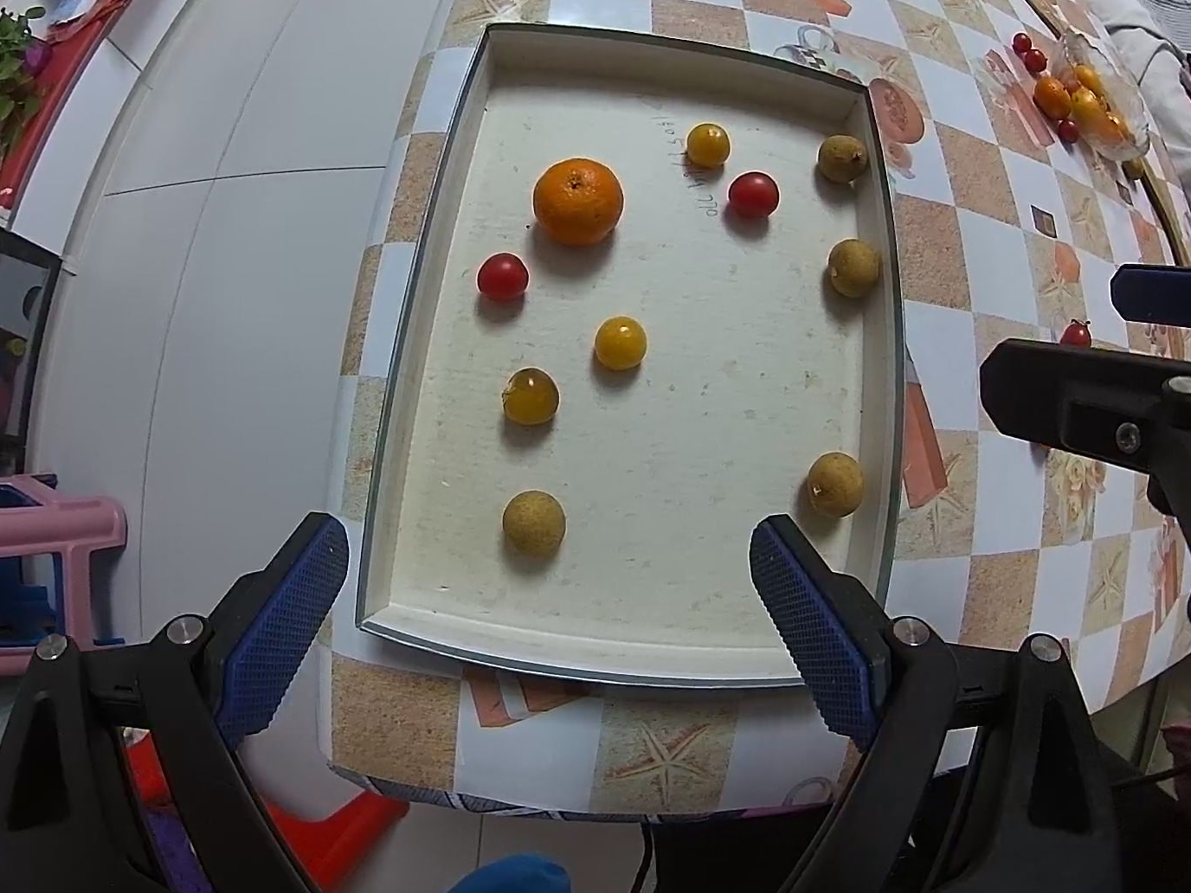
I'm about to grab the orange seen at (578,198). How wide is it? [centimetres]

3.8

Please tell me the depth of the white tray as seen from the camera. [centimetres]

22.3

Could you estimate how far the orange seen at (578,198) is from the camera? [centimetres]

20.9

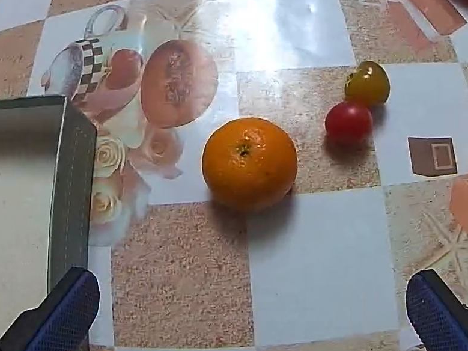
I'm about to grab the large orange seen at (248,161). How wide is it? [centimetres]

3.7

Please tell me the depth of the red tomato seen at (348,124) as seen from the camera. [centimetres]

15.7

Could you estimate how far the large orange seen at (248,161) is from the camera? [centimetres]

13.8

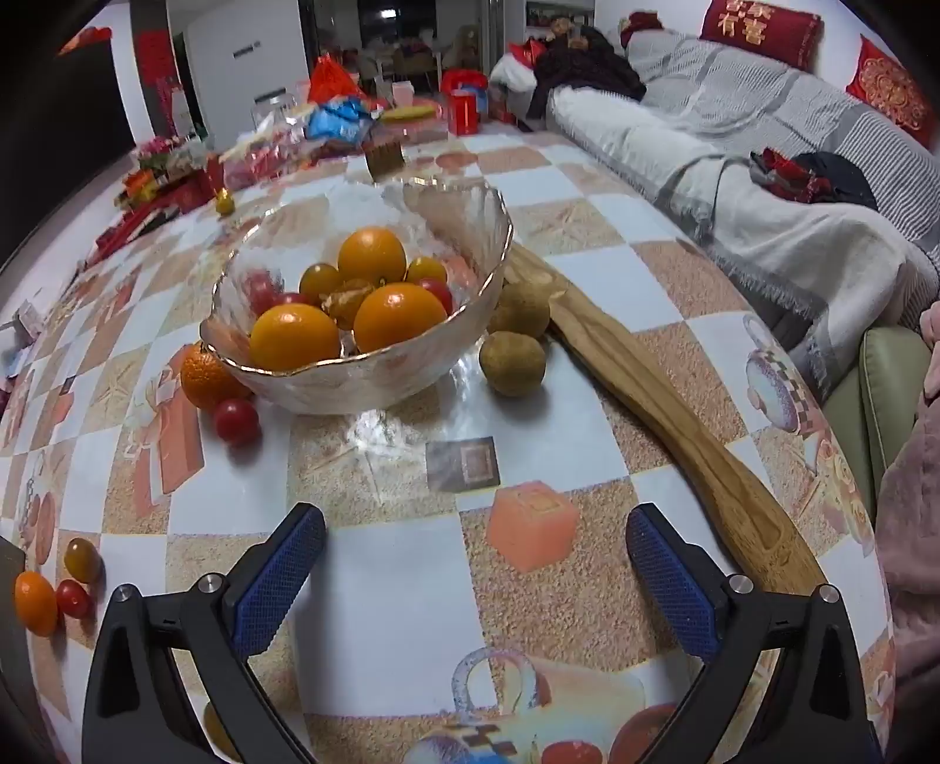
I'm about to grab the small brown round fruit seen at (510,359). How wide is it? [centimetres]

2.4

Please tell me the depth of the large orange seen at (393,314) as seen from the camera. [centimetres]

12.2

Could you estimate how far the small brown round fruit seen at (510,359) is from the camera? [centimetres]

12.7

